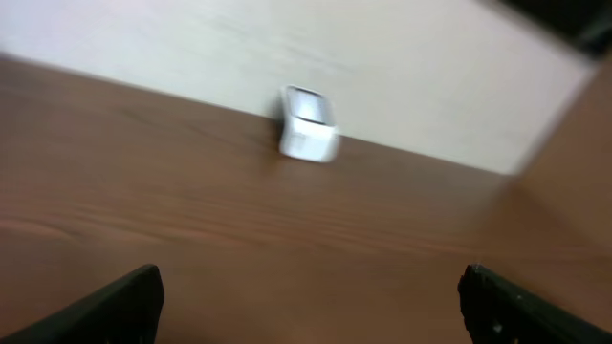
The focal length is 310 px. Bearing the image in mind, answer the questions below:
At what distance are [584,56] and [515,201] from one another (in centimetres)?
42.9

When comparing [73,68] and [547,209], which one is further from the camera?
[547,209]

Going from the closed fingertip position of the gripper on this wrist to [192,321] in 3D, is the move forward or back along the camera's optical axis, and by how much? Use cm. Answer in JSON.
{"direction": "forward", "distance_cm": 14.9}

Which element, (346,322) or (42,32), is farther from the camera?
(42,32)

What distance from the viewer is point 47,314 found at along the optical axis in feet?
0.691

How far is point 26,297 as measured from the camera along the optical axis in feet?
0.702

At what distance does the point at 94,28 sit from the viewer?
46.2cm

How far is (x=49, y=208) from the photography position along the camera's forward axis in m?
0.276

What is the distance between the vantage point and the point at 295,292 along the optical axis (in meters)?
0.306

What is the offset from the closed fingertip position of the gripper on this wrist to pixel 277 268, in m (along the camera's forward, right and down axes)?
(0.227, -0.031, 0.066)

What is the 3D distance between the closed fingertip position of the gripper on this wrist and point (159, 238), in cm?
24.8

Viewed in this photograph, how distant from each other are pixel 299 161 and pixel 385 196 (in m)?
0.166

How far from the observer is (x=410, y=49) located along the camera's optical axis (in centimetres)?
65.0

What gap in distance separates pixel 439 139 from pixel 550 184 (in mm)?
409

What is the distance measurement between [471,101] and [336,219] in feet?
1.898

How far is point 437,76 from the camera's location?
2.342ft

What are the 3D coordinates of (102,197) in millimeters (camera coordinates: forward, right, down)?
(309, -207, 25)

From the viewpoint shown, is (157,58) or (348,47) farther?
(348,47)

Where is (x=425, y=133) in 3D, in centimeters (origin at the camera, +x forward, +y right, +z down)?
(80.8, 30.4, -10.2)

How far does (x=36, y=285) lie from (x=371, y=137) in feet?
2.171

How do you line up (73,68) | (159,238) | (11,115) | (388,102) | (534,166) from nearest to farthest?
(159,238) < (11,115) < (73,68) < (388,102) < (534,166)

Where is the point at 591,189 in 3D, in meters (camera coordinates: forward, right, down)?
(0.837, 0.771, 0.047)

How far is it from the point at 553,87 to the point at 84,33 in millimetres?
1092

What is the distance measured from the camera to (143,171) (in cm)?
36.2

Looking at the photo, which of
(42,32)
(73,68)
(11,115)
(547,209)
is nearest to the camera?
(11,115)

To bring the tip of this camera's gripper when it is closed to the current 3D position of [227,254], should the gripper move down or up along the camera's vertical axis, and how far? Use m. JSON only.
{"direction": "down", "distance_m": 0.049}

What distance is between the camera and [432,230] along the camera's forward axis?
0.519 meters
